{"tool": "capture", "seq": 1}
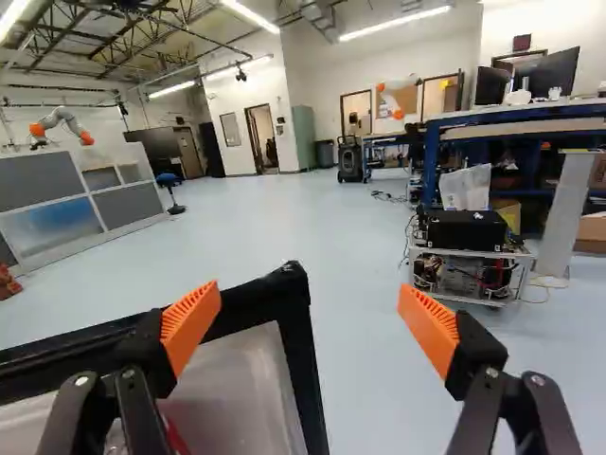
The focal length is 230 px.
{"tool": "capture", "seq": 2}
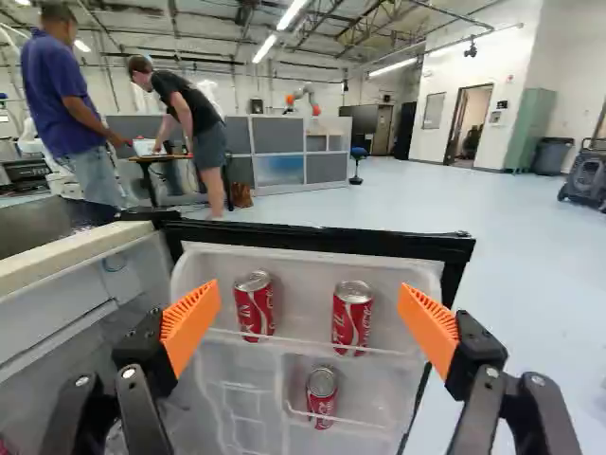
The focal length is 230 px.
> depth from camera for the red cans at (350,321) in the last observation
Roughly 1.1 feet.
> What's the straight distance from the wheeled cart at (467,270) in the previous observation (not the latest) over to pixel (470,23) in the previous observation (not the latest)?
approx 22.1 feet
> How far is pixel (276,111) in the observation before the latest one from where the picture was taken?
I'd estimate 21.8 feet.
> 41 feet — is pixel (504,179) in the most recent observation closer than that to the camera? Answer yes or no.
yes
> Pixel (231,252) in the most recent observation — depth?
Roughly 1.2 feet from the viewpoint.
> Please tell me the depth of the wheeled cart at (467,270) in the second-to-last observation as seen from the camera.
Close to 3.8 feet.
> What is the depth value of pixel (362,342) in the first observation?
That's 3.6 feet.
